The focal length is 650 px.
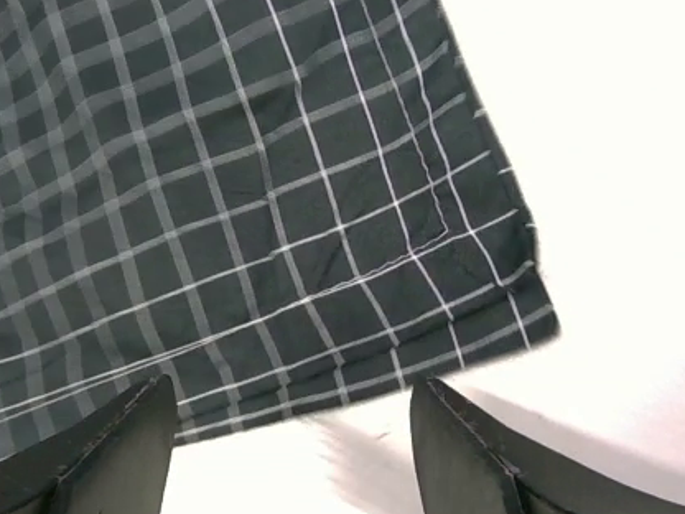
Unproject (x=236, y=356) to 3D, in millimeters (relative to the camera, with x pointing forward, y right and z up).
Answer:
(207, -34, -32)

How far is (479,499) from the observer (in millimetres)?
93

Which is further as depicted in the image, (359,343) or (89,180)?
(89,180)

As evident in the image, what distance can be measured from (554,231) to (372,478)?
0.089 m

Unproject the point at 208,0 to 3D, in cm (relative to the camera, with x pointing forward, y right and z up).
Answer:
(22.6, -4.6, 8.8)

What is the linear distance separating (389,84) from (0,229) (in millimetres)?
155

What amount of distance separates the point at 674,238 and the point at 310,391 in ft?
0.362

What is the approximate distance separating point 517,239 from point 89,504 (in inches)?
5.47

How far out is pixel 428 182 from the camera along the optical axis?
197mm

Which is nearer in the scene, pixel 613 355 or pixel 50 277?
pixel 613 355

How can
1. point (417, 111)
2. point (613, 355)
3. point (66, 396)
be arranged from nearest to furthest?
point (613, 355)
point (417, 111)
point (66, 396)

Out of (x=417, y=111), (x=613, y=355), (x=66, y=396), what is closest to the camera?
(x=613, y=355)

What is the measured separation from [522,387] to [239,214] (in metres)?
0.102

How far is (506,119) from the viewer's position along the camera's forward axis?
0.643ft

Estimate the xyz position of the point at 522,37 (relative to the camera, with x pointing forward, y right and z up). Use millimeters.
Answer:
(198, 52, 64)

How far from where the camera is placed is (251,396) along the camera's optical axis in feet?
0.672

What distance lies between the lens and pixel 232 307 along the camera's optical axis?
209mm

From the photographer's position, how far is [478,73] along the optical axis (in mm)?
200

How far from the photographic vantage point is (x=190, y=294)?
0.700 ft

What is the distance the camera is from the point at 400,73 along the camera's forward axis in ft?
0.670

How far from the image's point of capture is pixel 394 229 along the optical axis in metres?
0.198

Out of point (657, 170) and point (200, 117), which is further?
point (200, 117)

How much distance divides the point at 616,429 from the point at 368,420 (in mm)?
68
